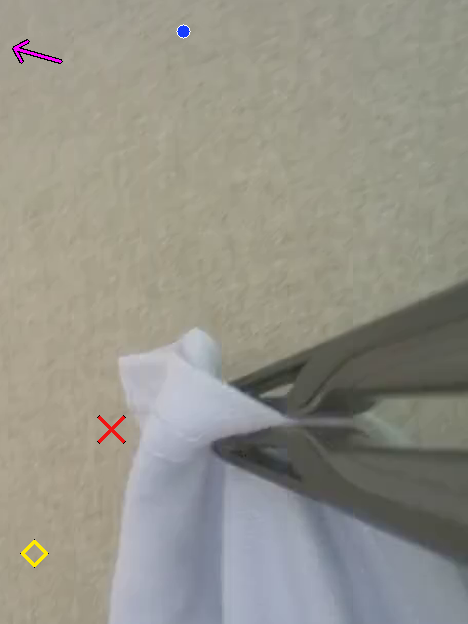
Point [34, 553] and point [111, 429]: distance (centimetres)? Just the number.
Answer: 6.8
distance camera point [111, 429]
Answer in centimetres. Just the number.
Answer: 20.0
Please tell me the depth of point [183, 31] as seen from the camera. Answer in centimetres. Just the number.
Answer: 24.0
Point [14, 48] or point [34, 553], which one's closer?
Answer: point [34, 553]
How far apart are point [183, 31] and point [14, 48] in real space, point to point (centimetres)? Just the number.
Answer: 9.2
